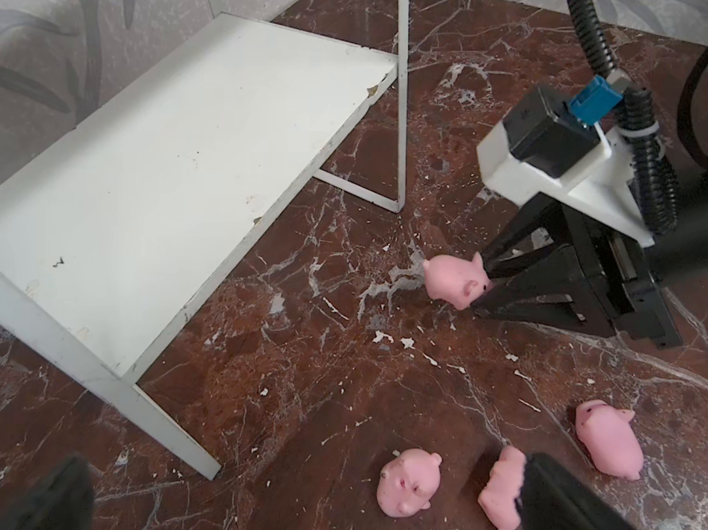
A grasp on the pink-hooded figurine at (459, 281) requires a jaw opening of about 4.3 cm.
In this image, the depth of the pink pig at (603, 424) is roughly 29.2 cm.
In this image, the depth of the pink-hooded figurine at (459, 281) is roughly 30.3 cm.
